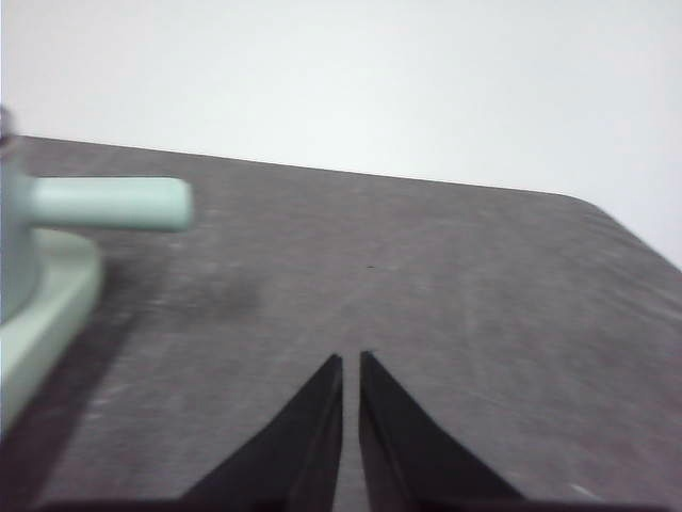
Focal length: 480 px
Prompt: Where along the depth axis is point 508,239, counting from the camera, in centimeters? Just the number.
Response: 58.2

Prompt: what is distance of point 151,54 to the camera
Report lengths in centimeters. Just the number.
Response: 64.9

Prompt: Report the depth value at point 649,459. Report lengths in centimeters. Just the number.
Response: 30.1

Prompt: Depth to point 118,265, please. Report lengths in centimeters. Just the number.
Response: 41.7

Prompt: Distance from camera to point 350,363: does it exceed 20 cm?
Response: yep

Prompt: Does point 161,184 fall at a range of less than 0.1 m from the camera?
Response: nope

